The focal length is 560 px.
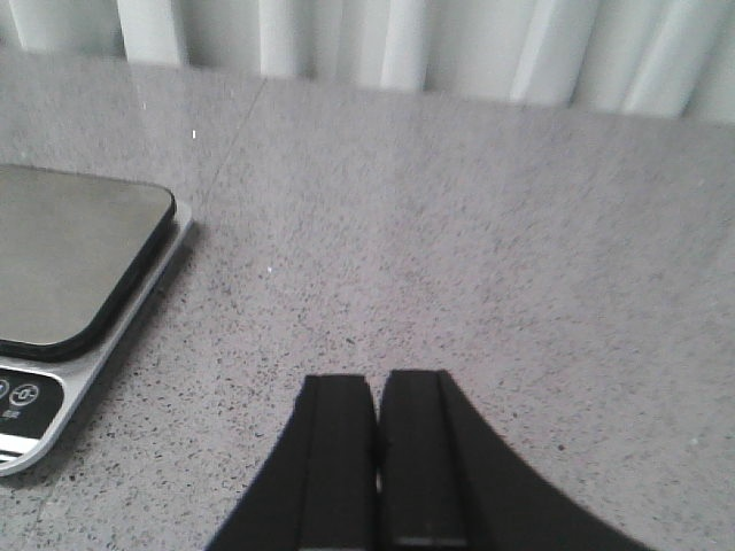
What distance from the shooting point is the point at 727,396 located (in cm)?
32.5

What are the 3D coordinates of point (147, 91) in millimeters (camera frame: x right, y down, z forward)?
(-214, -169, 565)

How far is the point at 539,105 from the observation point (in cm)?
61.6

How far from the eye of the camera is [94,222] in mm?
342

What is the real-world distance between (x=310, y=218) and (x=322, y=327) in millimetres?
112

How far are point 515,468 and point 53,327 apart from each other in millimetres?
265

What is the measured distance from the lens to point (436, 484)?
8.0cm

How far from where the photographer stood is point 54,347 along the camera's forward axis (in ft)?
0.893

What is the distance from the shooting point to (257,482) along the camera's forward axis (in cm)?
7.6

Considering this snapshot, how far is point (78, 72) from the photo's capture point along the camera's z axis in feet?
1.914

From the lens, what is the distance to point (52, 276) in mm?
306

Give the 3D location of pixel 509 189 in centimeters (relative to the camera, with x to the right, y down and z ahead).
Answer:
(12.3, -6.1, 47.9)

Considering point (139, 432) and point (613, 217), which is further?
point (613, 217)

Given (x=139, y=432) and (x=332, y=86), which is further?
(x=332, y=86)

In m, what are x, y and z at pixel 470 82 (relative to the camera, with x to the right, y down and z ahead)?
(0.118, -0.200, 0.631)

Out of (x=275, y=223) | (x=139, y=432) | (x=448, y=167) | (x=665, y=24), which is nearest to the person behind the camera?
(x=139, y=432)

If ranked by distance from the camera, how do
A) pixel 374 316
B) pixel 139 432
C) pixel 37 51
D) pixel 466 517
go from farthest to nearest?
pixel 37 51
pixel 374 316
pixel 139 432
pixel 466 517

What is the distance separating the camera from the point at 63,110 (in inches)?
20.54

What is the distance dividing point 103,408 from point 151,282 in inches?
2.96

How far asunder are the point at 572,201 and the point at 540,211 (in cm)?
3.6

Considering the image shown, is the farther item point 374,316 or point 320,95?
point 320,95

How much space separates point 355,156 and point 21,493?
0.348 metres

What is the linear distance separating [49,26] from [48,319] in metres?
0.466
